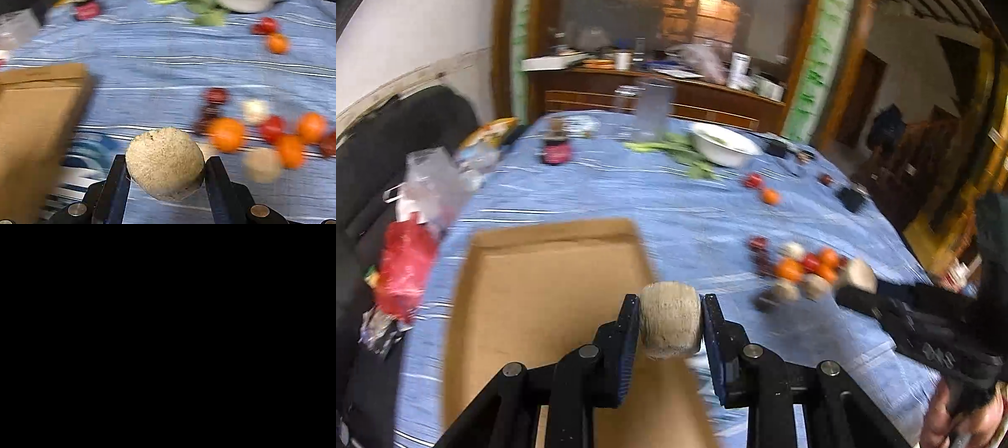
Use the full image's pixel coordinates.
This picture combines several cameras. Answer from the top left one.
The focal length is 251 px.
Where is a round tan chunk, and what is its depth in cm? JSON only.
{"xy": [164, 168], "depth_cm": 10.4}
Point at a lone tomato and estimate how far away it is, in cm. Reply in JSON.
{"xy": [267, 25], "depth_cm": 37.0}
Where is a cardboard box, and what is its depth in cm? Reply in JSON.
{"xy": [26, 125], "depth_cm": 31.8}
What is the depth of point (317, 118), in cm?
22.0
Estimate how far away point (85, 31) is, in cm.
47.4
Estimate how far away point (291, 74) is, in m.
0.31
